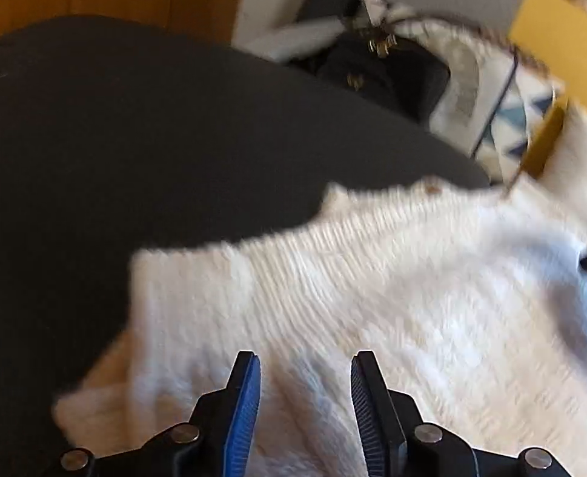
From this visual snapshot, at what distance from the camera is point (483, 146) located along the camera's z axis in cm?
73.2

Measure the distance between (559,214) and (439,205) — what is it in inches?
7.11

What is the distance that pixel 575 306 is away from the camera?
228 mm

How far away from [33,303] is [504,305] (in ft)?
0.995

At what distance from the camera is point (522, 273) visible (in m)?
0.242

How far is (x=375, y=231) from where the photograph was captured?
9.62 inches

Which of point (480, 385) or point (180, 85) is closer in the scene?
point (480, 385)

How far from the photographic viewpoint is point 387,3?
75.3cm

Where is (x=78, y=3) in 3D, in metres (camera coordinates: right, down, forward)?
(-0.491, -0.548, 0.618)

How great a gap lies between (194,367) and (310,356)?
0.169 ft

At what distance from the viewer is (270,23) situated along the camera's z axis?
4.121ft

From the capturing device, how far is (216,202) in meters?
0.282

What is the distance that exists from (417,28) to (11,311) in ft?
2.881

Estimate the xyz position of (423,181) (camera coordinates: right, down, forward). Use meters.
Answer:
(0.135, -0.061, 0.371)

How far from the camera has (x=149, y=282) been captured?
0.176 metres

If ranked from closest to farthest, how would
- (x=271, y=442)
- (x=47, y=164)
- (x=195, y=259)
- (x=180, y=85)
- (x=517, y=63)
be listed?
(x=271, y=442)
(x=195, y=259)
(x=47, y=164)
(x=180, y=85)
(x=517, y=63)

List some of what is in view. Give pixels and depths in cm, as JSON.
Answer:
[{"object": "dark grey table", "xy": [34, 166], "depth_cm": 27.1}, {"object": "white knit sweater", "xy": [430, 299], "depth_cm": 20.2}]

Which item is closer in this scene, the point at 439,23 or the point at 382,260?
the point at 382,260
